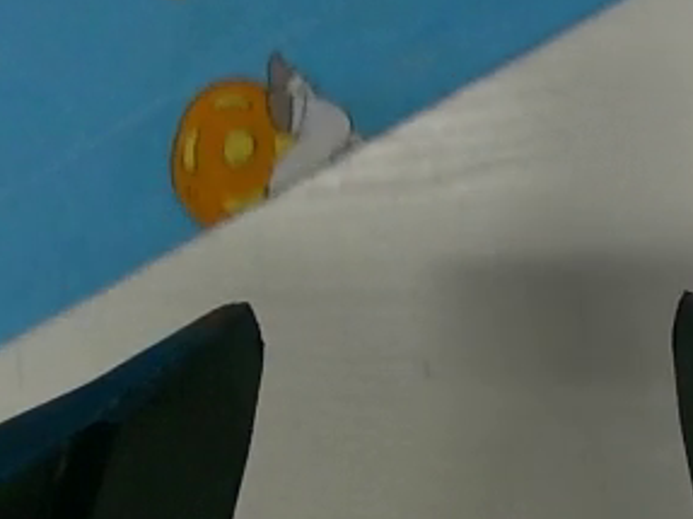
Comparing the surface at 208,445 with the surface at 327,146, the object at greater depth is the surface at 327,146.
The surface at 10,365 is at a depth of 24.7 centimeters.
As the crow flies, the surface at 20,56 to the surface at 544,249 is 13.2 centimeters.
